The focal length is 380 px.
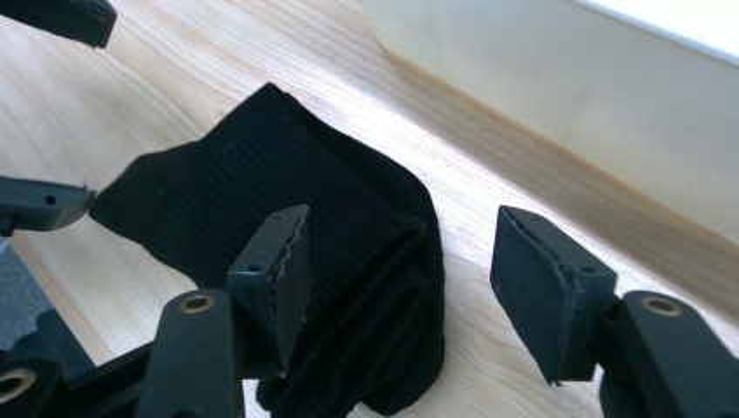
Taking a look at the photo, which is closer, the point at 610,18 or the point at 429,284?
the point at 610,18

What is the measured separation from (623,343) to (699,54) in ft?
0.197

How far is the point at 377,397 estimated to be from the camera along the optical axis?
13.6 cm

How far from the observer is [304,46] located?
198 mm

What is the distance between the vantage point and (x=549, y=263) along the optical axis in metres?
0.075

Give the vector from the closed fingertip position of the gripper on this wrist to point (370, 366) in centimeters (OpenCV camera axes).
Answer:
(-0.8, 4.5, 1.1)

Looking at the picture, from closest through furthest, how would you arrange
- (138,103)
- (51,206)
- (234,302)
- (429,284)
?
(234,302) < (51,206) < (429,284) < (138,103)

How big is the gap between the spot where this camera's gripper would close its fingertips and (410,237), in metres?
0.025

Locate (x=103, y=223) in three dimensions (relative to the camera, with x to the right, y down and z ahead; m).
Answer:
(-0.106, 0.006, 0.151)

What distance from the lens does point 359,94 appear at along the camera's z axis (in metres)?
0.181

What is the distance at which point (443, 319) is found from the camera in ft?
0.461

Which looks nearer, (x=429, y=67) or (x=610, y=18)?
(x=610, y=18)

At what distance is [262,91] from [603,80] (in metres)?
0.125

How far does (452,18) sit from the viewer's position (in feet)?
0.400

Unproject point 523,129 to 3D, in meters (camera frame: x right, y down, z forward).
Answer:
(0.065, -0.033, 0.158)

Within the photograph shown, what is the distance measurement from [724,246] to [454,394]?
0.107 meters

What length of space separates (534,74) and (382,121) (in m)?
0.073

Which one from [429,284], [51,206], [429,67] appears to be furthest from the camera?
[429,67]

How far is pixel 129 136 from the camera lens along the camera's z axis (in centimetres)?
20.9

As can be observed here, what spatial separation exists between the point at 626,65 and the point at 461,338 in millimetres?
101

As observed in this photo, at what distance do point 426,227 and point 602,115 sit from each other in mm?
67

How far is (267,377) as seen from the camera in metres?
0.073

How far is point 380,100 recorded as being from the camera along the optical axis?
178mm

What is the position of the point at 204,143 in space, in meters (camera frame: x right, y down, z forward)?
(-0.067, -0.027, 0.155)

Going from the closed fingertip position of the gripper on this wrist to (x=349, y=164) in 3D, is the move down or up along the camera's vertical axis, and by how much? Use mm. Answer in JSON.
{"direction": "up", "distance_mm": 24}

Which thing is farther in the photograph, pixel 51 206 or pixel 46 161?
pixel 46 161

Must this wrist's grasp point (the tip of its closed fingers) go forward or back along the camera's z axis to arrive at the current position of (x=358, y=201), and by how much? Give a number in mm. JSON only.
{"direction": "forward", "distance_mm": 29}
